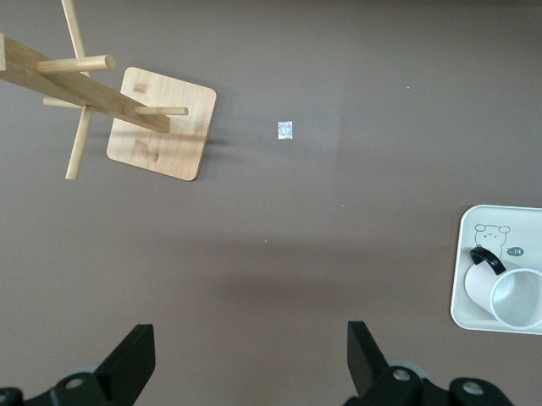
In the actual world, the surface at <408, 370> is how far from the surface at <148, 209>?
54.0cm
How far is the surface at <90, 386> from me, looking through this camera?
10.1cm
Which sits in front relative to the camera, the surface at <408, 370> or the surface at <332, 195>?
the surface at <408, 370>
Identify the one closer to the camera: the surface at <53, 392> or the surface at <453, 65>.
the surface at <53, 392>
